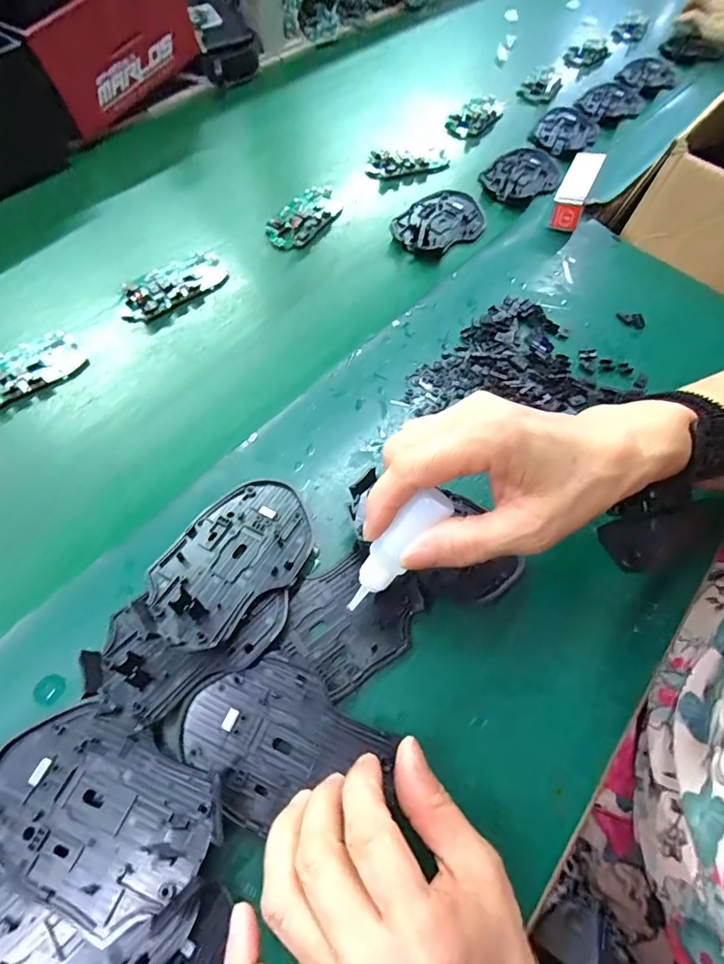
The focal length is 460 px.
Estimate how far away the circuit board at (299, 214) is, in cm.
45.5
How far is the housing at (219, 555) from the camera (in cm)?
27.5
